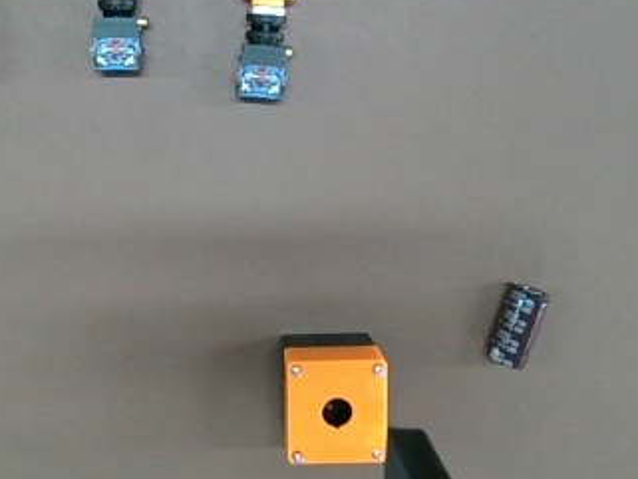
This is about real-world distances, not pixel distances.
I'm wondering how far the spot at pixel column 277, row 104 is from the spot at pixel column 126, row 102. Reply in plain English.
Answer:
~11.6 cm
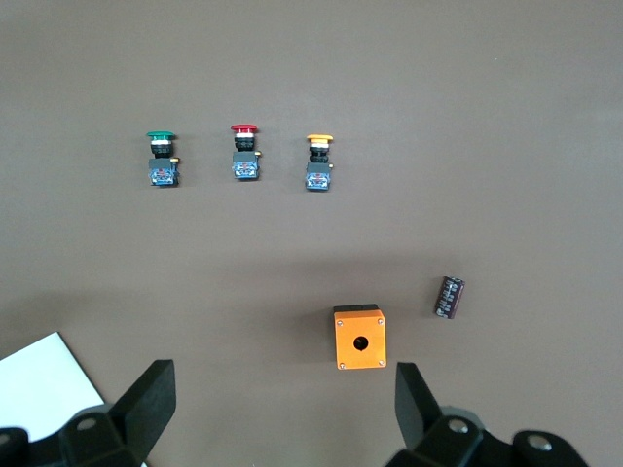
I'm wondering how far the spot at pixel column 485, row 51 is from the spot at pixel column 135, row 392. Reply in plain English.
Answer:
~62.9 cm
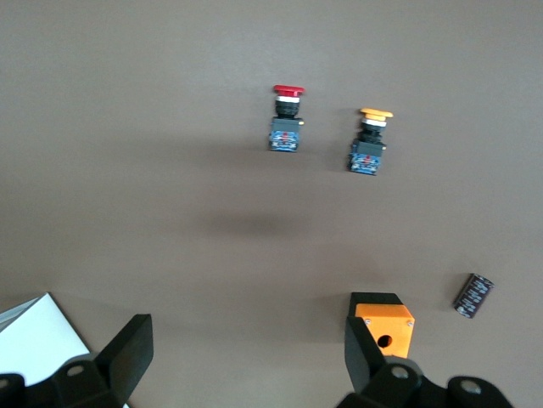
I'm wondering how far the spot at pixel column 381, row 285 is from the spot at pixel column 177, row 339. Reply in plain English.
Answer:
~32.8 cm
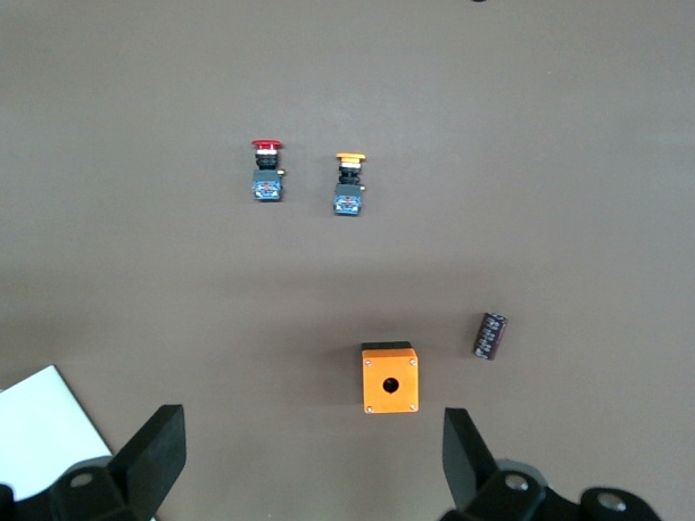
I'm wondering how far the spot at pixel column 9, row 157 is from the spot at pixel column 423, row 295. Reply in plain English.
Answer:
~60.2 cm
